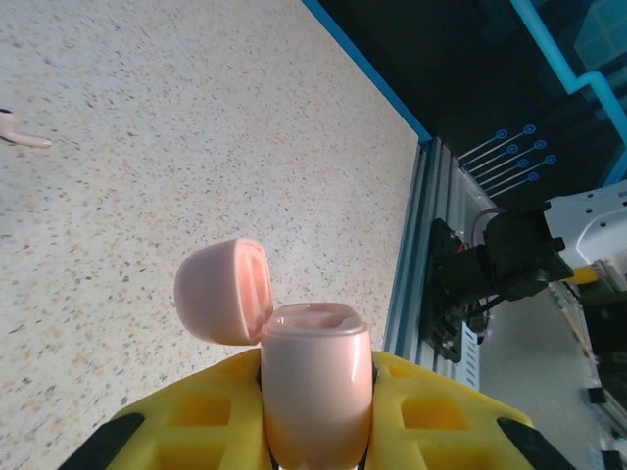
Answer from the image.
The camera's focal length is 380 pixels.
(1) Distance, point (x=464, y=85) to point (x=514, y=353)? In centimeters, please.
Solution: 43.0cm.
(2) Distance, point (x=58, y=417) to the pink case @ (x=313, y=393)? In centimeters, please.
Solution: 19.5cm.
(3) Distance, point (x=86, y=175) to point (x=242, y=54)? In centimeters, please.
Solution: 23.1cm.
